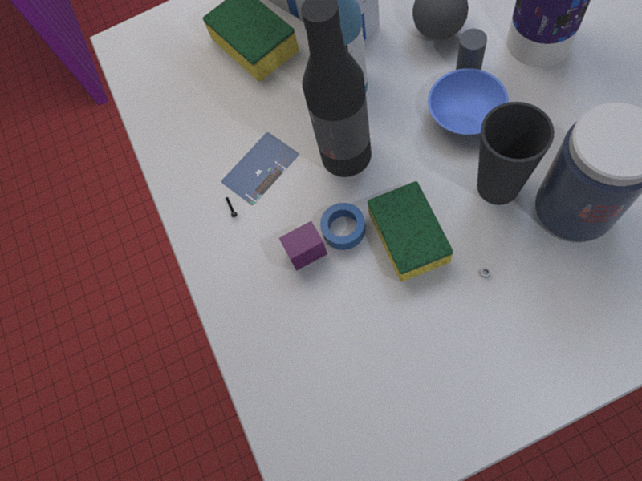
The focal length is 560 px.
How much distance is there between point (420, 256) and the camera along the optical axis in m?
0.566

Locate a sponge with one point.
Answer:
(252, 35)

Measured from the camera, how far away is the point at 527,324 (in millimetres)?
557

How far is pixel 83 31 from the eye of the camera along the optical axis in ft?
6.539

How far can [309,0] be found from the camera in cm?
44.9

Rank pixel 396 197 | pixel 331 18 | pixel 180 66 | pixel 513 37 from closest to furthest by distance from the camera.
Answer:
pixel 331 18, pixel 396 197, pixel 513 37, pixel 180 66

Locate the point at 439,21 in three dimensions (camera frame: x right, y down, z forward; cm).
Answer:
(13.9, -25.7, 65.1)

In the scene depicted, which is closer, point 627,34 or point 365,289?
point 365,289

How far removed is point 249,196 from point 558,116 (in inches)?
14.51

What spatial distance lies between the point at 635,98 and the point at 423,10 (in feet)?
0.861

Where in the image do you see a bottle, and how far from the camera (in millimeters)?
[335,92], 508 millimeters

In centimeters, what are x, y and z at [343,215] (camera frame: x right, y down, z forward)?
(2.5, -2.8, 62.5)

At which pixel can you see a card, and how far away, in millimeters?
(259,168), 666 millimeters

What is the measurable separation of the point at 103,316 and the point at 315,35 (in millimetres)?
1329

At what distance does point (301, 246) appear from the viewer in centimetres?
58.0

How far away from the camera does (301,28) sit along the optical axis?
0.738m

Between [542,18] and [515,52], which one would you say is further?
[515,52]

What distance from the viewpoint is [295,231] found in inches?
23.14

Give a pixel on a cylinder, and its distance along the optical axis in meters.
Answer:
(471, 49), 0.623 meters

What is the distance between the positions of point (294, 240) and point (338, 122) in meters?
0.131

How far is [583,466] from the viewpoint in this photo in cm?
127.2
